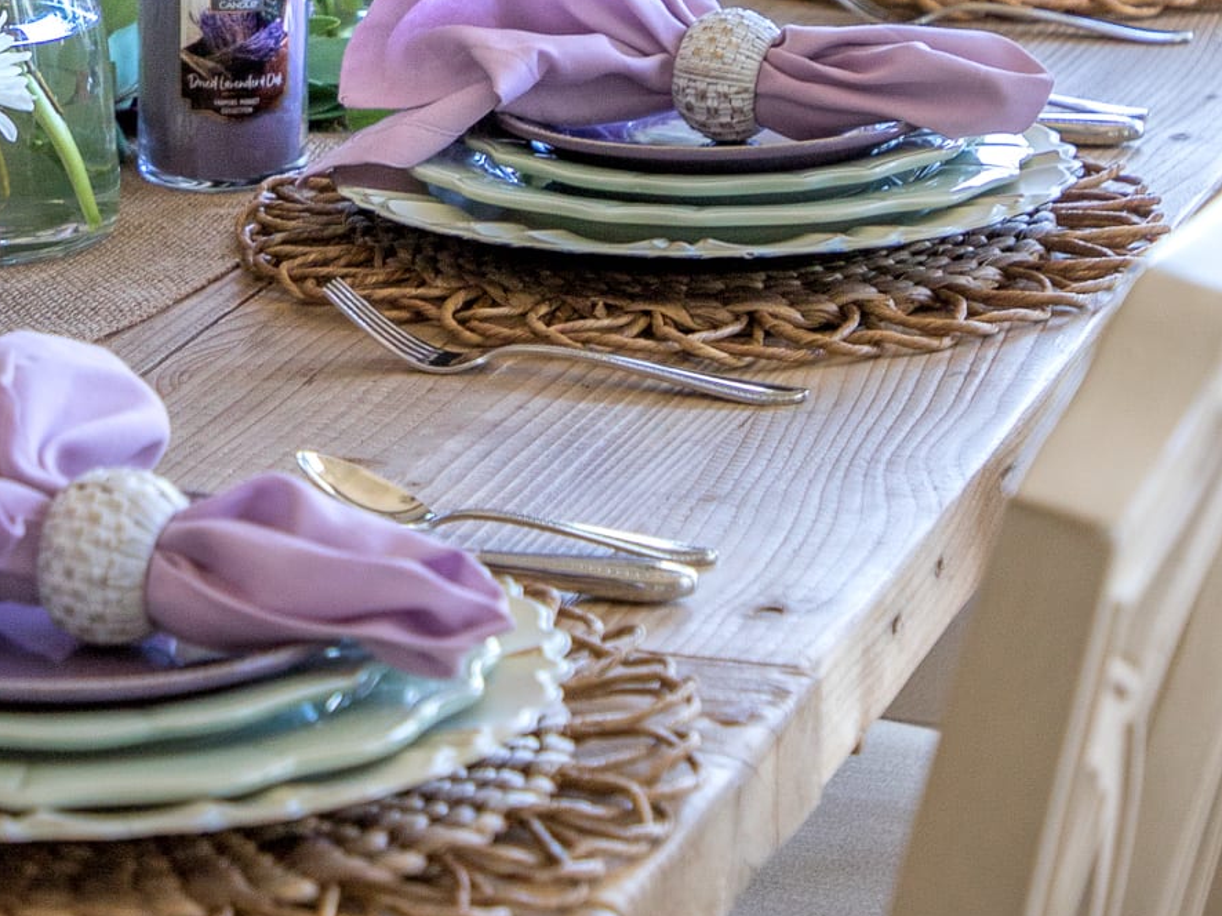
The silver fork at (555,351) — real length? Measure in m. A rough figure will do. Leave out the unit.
0.18

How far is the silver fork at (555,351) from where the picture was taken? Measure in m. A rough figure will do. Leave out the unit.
1.90

